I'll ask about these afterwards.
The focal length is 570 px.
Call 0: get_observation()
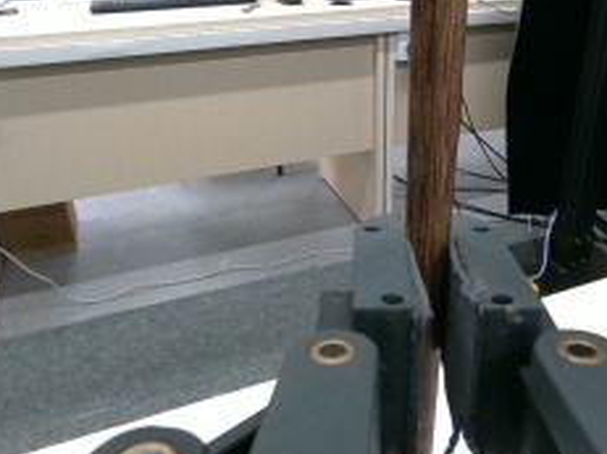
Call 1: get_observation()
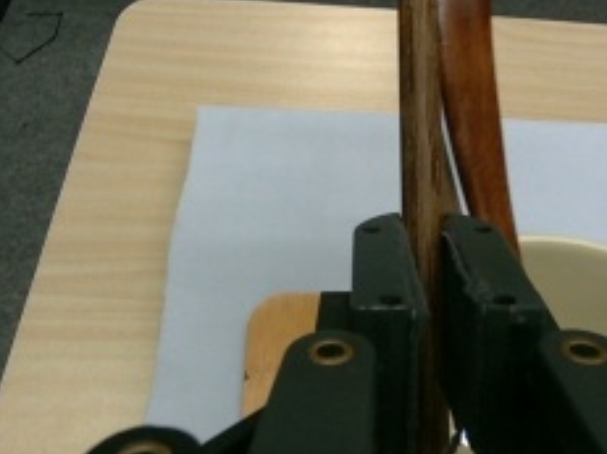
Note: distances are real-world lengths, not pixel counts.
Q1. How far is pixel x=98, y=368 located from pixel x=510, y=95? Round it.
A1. 0.2 m

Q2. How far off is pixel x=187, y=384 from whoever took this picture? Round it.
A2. 0.2 m

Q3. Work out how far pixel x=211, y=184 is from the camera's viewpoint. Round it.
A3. 0.2 m

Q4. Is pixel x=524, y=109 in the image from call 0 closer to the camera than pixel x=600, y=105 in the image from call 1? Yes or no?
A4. no

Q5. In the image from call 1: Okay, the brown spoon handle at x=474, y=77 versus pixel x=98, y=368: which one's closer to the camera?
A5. the brown spoon handle at x=474, y=77

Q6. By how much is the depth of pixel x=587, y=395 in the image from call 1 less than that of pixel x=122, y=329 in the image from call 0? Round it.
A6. 1.5 m

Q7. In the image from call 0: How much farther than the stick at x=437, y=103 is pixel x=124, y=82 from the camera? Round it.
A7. 1.3 m

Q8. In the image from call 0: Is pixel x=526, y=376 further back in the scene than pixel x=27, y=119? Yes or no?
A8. no

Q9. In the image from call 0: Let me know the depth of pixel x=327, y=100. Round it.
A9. 1.6 m

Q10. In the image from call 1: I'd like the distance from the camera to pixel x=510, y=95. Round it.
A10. 0.3 m

